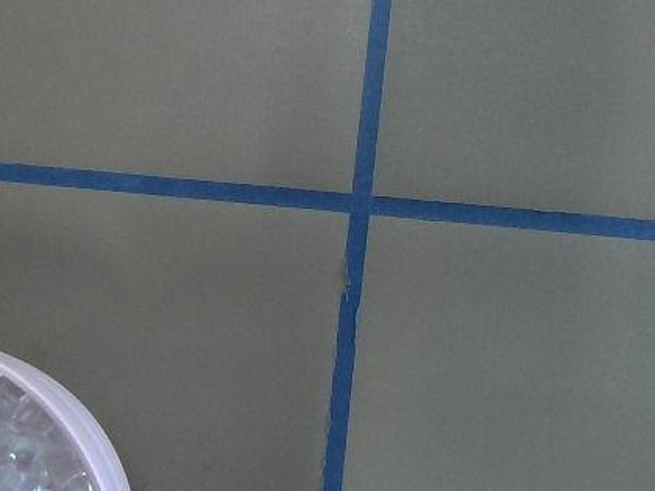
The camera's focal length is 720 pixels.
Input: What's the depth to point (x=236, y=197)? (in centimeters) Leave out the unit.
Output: 37.6
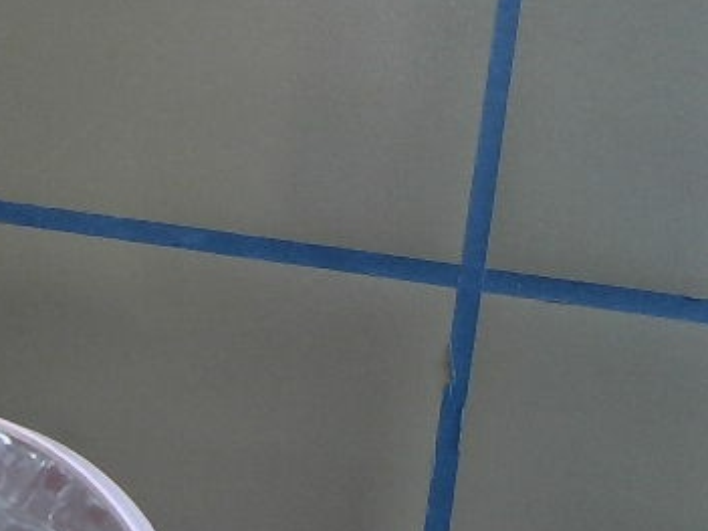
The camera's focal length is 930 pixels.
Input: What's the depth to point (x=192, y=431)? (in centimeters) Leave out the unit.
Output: 39.8
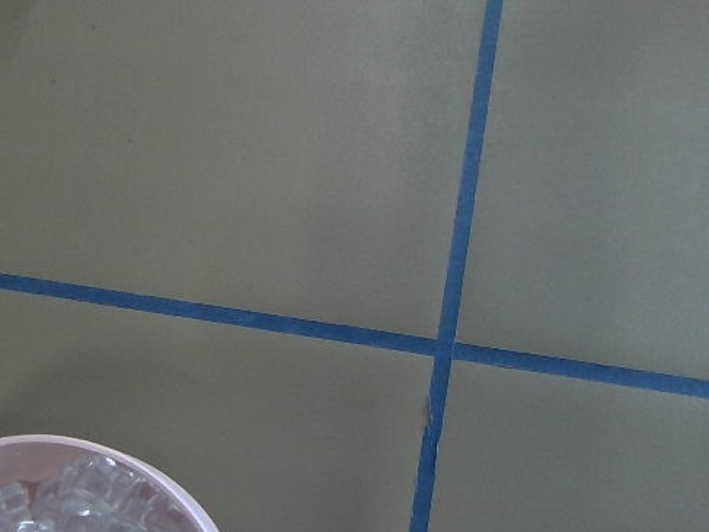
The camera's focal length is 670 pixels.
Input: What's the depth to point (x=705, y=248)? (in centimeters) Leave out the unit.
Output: 39.8
